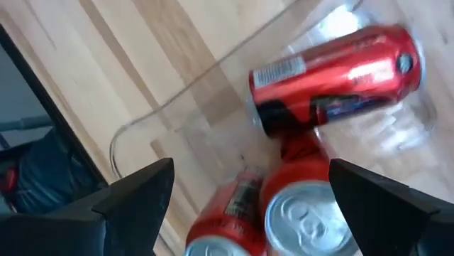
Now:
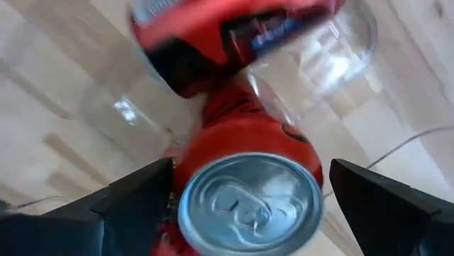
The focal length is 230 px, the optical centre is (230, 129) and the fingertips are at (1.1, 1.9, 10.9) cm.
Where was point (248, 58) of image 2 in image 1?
[323, 121]
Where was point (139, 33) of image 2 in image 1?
[254, 93]
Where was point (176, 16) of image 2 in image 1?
[281, 87]
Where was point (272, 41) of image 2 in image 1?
[344, 113]
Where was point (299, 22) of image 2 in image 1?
[366, 104]
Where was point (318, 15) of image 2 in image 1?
[382, 103]
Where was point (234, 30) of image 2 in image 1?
[319, 103]
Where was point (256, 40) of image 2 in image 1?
[332, 110]
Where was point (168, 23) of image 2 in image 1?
[275, 90]
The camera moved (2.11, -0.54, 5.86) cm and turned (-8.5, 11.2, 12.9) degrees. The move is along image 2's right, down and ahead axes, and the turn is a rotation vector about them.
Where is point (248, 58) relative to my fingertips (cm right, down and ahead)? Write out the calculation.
Match in image 1: (323, 121)
Lens distortion: small
With the camera's turn undone = (323, 121) rotated by (8.5, -11.2, -12.9) degrees = (268, 73)
Parallax in x = 268 - 248 = 20 px
Pixels from centre = 268 - 230 = 38 px
Depth = (focal length × move right - pixels from centre × move ahead) / parallax = (230 × 2.11 - 38 × 5.86) / 20 = (485.3 - 222.68) / 20 = 262.62 / 20 = 13.1 cm
Right of the camera = (x - centre x) × depth / focal length = (248 - 230) × 13.1 / 230 = 1.0 cm
Down from the camera = (y - centre y) × depth / focal length = (58 - 129) × 13.1 / 230 = -4.0 cm
Offset = (right, down, depth) - fingertips = (1.0, -4.0, 13.1) - (1.1, 1.9, 10.9) = (-0.1, -5.9, 2.2) cm
Between the fingers? no
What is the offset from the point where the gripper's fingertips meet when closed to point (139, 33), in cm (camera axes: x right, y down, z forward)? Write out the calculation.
Match in image 1: (254, 93)
Lens distortion: small
With the camera's turn undone = (254, 93) rotated by (8.5, -11.2, -12.9) degrees = (196, 57)
Parallax in x = 196 - 139 = 57 px
Pixels from centre = 196 - 230 = -34 px
Depth = (focal length × move right - pixels from centre × move ahead) / parallax = (230 × 2.11 - (-34) × 5.86) / 57 = (485.3 - (-199.24)) / 57 = 684.54 / 57 = 12.0 cm
Right of the camera = (x - centre x) × depth / focal length = (139 - 230) × 12.0 / 230 = -4.7 cm
Down from the camera = (y - centre y) × depth / focal length = (33 - 129) × 12.0 / 230 = -5.0 cm
Offset = (right, down, depth) - fingertips = (-4.7, -5.0, 12.0) - (1.1, 1.9, 10.9) = (-5.8, -6.9, 1.1) cm
Between the fingers? no
